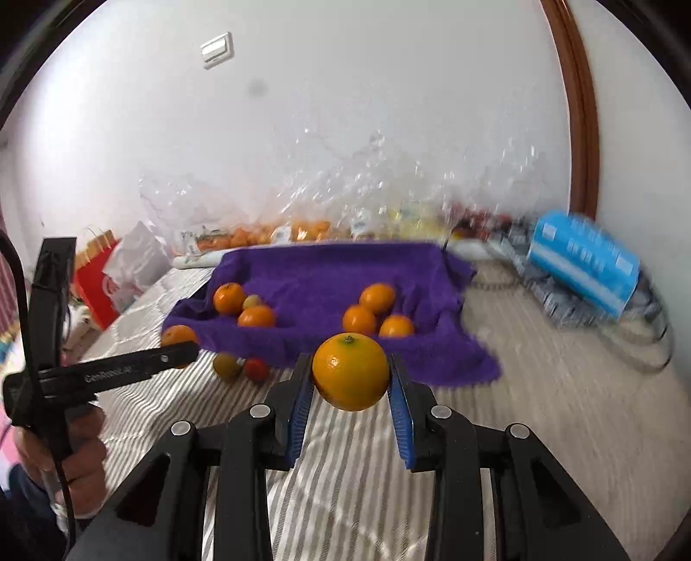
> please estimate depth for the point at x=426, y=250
35.6 centimeters
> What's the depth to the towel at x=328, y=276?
38.0 centimeters
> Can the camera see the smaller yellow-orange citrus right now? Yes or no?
Yes
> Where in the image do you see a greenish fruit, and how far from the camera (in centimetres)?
x=227, y=366, 23.2 centimeters
